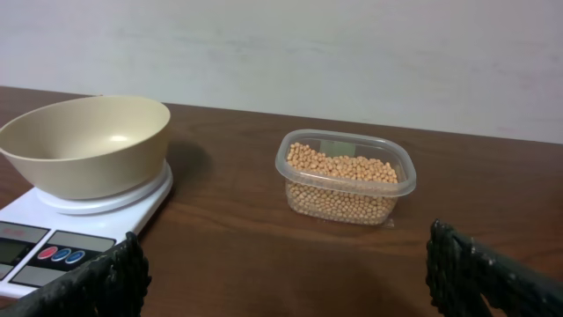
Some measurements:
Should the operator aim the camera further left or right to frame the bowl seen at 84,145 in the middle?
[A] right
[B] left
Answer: B
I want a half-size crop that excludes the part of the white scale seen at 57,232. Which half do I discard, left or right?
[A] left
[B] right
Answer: A
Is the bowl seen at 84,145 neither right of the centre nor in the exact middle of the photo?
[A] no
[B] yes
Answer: B
